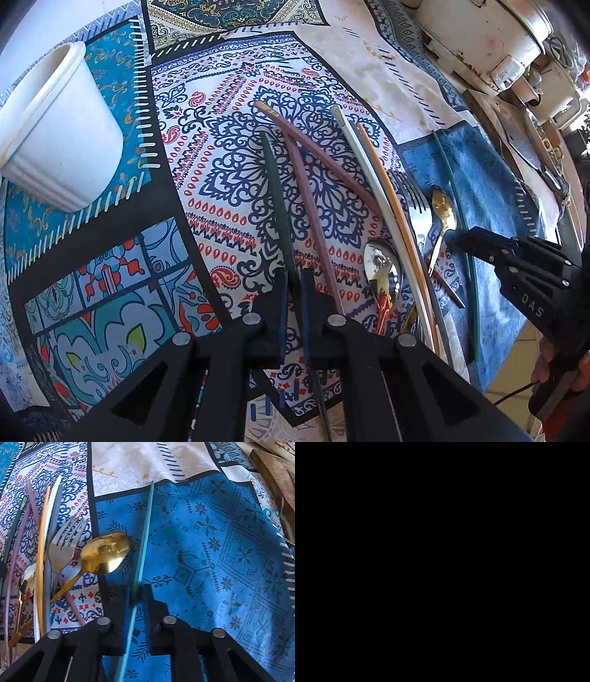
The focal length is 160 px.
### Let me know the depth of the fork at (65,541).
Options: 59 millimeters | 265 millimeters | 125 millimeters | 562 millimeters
125 millimeters

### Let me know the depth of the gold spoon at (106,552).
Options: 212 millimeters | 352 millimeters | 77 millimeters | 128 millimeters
128 millimeters

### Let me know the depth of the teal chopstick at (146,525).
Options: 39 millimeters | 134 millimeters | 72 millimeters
134 millimeters

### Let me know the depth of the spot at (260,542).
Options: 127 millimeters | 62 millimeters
127 millimeters

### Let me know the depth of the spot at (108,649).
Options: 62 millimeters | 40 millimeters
62 millimeters

